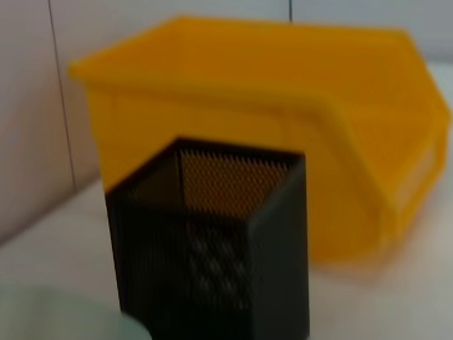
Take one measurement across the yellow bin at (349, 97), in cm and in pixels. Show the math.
Actual size ≈ 23.7 cm
Edge pixels: (92, 129), (446, 151)
Size in the image = √((446 - 92)² + (151 - 129)²) = 355 px
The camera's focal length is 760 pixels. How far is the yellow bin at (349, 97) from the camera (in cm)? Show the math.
Depth = focal length × actual size / size in the image = 760 × 23.7 / 355 = 50.7 cm
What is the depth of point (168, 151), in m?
0.386
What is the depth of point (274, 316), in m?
0.351
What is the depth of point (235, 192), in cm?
39.1
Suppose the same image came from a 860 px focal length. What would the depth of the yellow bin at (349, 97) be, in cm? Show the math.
Depth = focal length × actual size / size in the image = 860 × 23.7 / 355 = 57.4 cm
